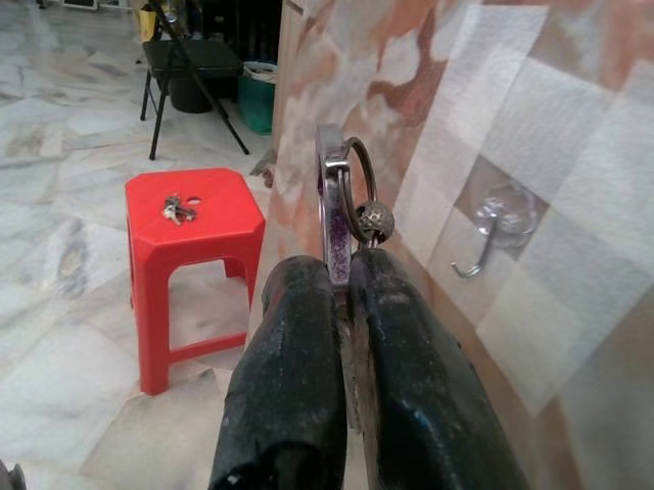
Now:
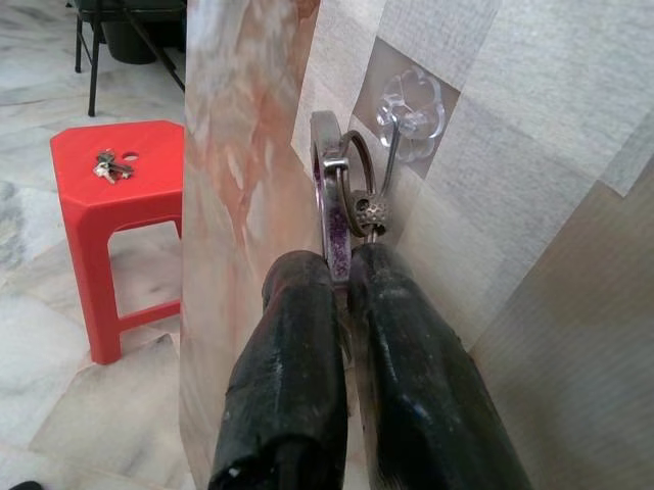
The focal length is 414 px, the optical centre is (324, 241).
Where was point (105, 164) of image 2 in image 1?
[172, 207]
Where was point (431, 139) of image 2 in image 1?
[524, 234]
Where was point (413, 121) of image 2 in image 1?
[510, 220]
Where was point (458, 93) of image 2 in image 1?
[548, 205]
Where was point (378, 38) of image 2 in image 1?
[480, 155]
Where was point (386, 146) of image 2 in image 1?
[484, 234]
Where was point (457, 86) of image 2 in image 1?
[547, 200]
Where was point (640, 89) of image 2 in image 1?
out of view
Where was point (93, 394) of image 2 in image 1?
[140, 424]
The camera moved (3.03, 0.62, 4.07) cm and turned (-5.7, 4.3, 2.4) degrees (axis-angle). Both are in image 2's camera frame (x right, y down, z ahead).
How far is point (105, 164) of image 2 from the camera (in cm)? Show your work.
Same point in image 1: (172, 207)
Lens distortion: small
Corrected for the turn = (172, 207) rotated by (5.7, -4.3, -2.4) degrees = (131, 171)
Parallax in x = 131 - 105 = 26 px
Pixels from centre = 131 - 324 = -193 px
Depth = (focal length * move right - pixels from centre * move ahead) / parallax = (414 * 3.03 - (-193) * 4.07) / 26 = (1254.42 - (-785.51)) / 26 = 2039.93 / 26 = 78.5 cm
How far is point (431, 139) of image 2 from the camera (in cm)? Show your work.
Same point in image 1: (524, 234)
Lens distortion: small
Corrected for the turn = (524, 234) rotated by (5.7, -4.3, -2.4) degrees = (487, 186)
Parallax in x = 487 - 431 = 56 px
Pixels from centre = 487 - 324 = 163 px
Depth = (focal length * move right - pixels from centre * move ahead) / parallax = (414 * 3.03 - 163 * 4.07) / 56 = (1254.42 - 663.41) / 56 = 591.01 / 56 = 10.6 cm
